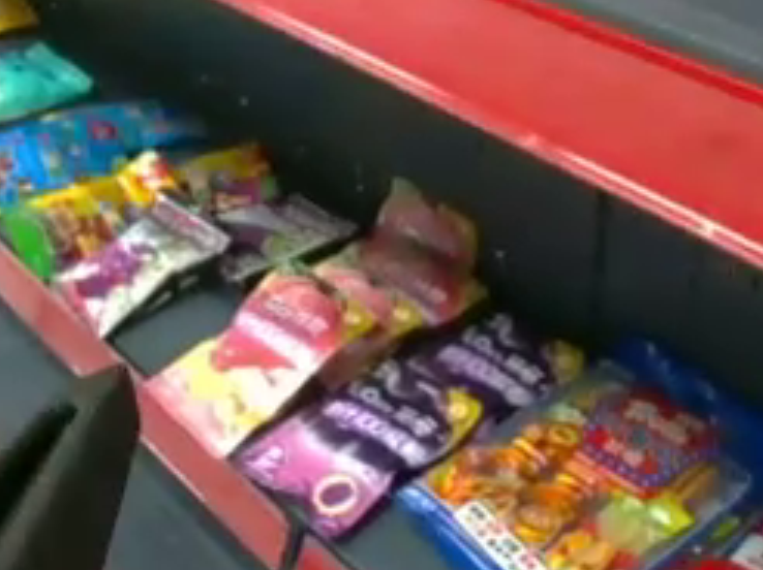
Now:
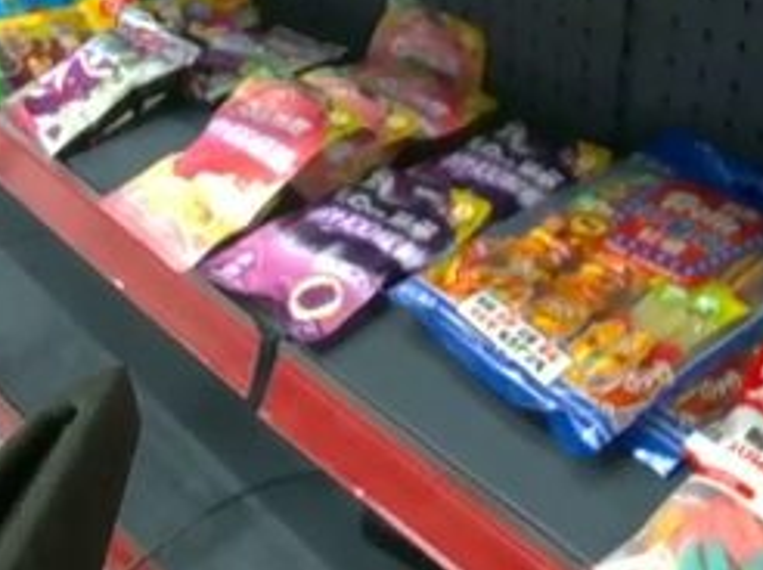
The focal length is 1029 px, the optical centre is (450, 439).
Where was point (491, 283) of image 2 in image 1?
[481, 492]
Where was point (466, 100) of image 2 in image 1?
[461, 288]
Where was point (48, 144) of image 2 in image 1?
[97, 325]
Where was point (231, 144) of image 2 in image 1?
[259, 339]
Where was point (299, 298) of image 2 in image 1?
[321, 495]
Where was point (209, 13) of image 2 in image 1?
[232, 183]
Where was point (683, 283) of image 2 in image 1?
[640, 494]
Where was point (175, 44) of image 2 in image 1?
[206, 230]
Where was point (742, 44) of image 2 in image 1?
[692, 278]
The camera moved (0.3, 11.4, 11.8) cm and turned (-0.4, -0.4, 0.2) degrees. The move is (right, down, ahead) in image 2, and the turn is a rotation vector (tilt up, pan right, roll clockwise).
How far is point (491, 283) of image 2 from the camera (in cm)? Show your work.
Same point in image 1: (481, 492)
Lens distortion: small
With the camera's turn undone = (481, 492) rotated by (0.4, 0.4, -0.2) degrees = (488, 485)
Shift in y = 485 - 283 = 202 px
Pixels from centre = 485 - 439 = 46 px
Depth = (focal length * move down - pixels from centre * move ahead) / shift = (1029 * 11.4 - 46 * 11.8) / 202 = (11730.6 - 542.8) / 202 = 11187.8 / 202 = 55.4 cm
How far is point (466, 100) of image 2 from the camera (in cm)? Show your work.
Same point in image 1: (461, 288)
Lens distortion: small
With the camera's turn undone = (461, 288) rotated by (0.4, 0.4, -0.2) degrees = (468, 281)
Shift in y = 281 - 100 = 181 px
Pixels from centre = 281 - 439 = -158 px
Depth = (focal length * move down - pixels from centre * move ahead) / shift = (1029 * 11.4 - (-158) * 11.8) / 181 = (11730.6 - (-1864.4)) / 181 = 13595 / 181 = 75.1 cm
